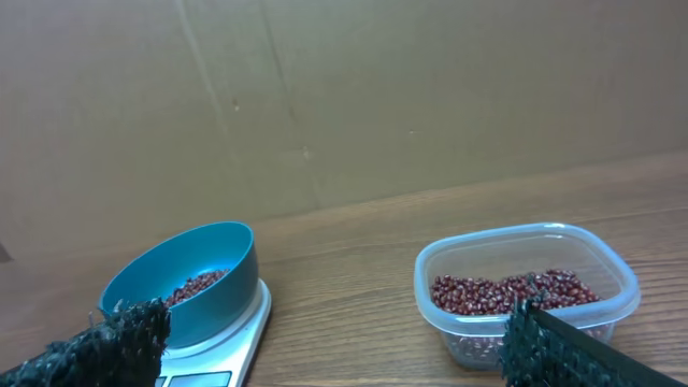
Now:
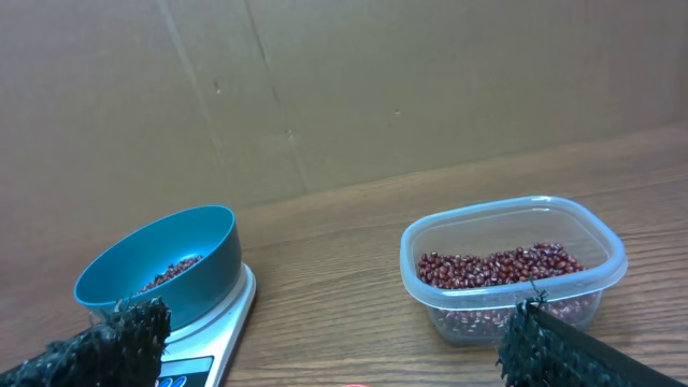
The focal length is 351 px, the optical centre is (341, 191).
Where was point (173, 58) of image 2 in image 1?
[195, 76]
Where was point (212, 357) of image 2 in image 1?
[230, 372]
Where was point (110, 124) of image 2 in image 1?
[132, 137]
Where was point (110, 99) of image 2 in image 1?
[133, 114]
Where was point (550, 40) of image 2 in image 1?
[564, 64]
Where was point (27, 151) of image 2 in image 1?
[53, 161]
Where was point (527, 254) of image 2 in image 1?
[539, 279]
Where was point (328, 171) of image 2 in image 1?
[342, 187]
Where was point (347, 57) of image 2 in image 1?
[363, 78]
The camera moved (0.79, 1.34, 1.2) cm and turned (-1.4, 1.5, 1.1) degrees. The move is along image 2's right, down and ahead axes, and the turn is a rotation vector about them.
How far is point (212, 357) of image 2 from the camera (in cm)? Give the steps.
Same point in image 1: (230, 372)
Lens distortion: small
Without the rotation = (230, 372) rotated by (1.4, -1.5, -1.1) degrees = (225, 365)
Shift in x = 225 - 212 = 13 px
Pixels from centre = 225 - 341 = -116 px
Depth = (focal length × move right - pixels from centre × move ahead) / shift = (351 × 0.79 - (-116) × 1.2) / 13 = (277.29 - (-139.2)) / 13 = 416.49 / 13 = 32.0 cm
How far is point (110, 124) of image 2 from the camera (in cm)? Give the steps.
Same point in image 1: (132, 137)
Lens distortion: small
Without the rotation = (132, 137) rotated by (1.4, -1.5, -1.1) degrees = (117, 131)
Shift in x = 117 - 110 = 7 px, too small to triangulate
Estimated depth ≈ 64.4 cm
